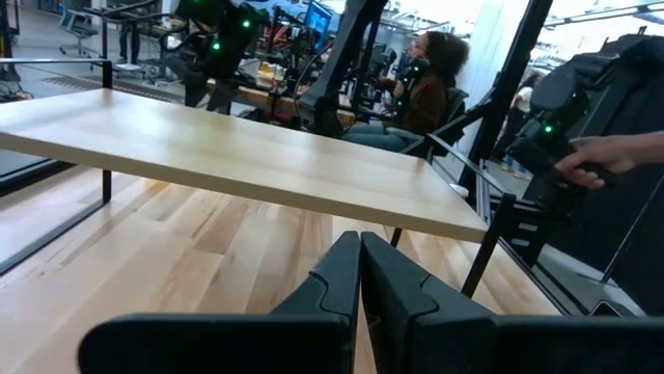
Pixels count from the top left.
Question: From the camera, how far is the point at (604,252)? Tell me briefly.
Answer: Along the camera's viewing axis, the point at (604,252) is 2.650 meters out.

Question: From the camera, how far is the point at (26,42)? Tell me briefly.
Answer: Along the camera's viewing axis, the point at (26,42) is 4.585 meters out.

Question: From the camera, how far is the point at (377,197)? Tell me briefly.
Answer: Along the camera's viewing axis, the point at (377,197) is 0.267 meters out.

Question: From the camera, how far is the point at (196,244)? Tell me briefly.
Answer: Along the camera's viewing axis, the point at (196,244) is 0.395 meters out.

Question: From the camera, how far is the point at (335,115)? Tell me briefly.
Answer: Along the camera's viewing axis, the point at (335,115) is 0.735 meters out.

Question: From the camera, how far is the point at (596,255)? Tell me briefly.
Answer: Along the camera's viewing axis, the point at (596,255) is 2.704 meters out.

